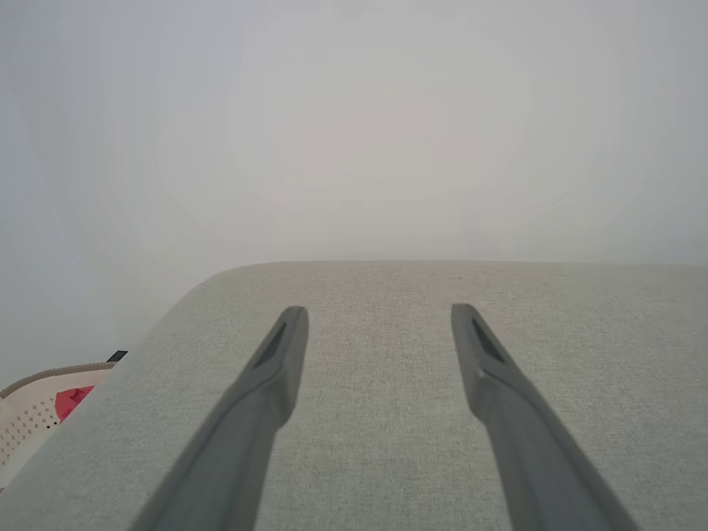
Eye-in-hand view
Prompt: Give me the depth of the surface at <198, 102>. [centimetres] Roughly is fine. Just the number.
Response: 63

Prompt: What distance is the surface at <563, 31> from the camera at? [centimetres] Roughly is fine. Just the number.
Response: 50

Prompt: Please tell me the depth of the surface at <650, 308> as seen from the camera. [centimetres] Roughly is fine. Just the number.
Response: 34

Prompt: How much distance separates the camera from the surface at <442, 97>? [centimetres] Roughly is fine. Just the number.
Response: 58

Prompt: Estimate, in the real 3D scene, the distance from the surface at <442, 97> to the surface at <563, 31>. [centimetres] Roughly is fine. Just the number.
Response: 20

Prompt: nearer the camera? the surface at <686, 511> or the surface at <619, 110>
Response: surface at <686, 511>

